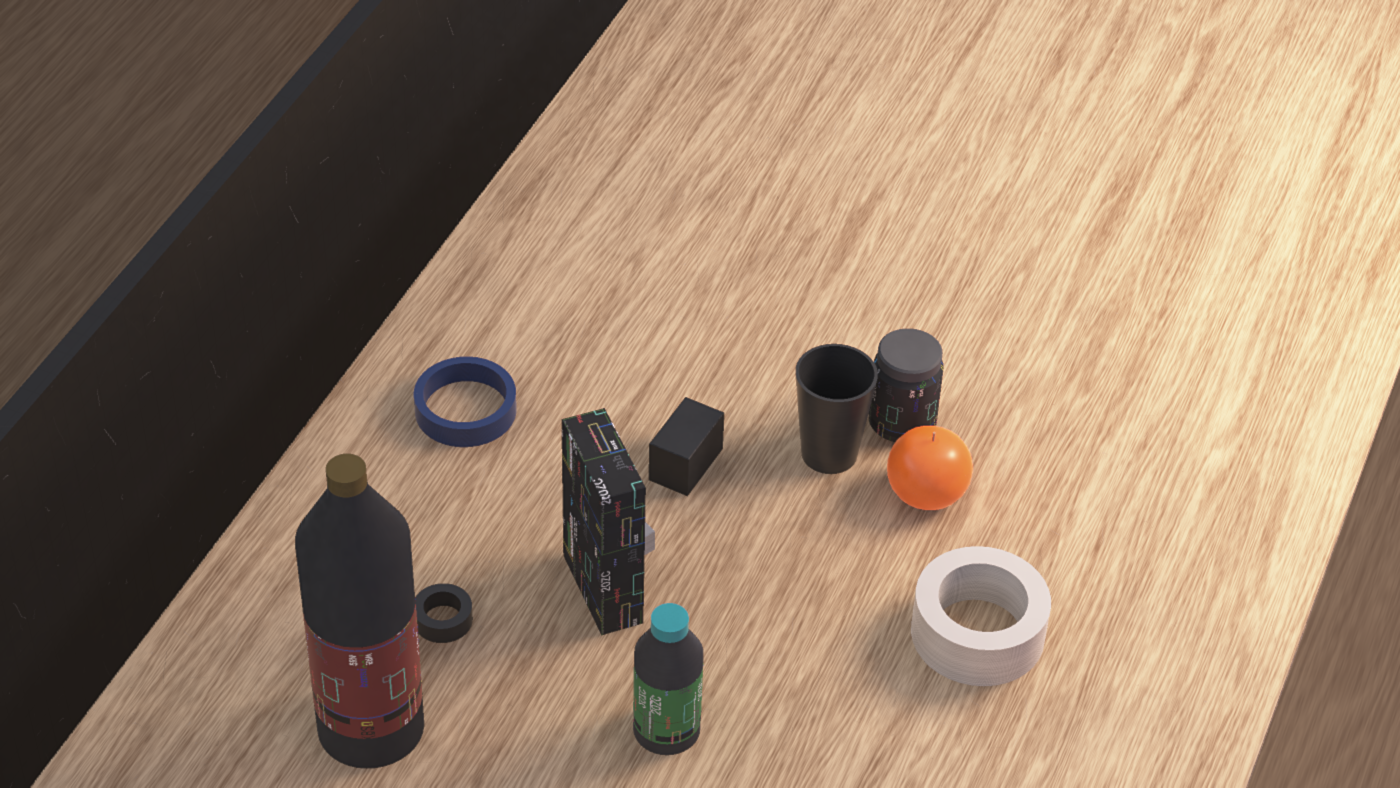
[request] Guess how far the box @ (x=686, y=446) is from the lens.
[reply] Its depth is about 2.40 meters.
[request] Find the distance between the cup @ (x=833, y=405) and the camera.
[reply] That's 2.37 meters.
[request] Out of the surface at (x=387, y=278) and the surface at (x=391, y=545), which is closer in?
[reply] The surface at (x=391, y=545) is closest.
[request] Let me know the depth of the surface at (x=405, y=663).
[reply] About 2.14 meters.
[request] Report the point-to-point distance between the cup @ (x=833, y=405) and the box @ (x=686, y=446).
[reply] It's about 0.14 meters.
